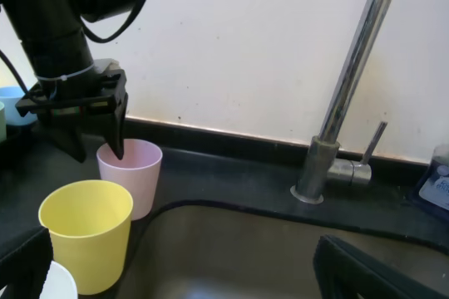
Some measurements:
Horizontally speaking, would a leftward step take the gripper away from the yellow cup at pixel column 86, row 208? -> No.
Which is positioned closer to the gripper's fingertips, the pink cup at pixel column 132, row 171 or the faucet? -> The pink cup.
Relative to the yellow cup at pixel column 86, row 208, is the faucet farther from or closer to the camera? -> Farther.
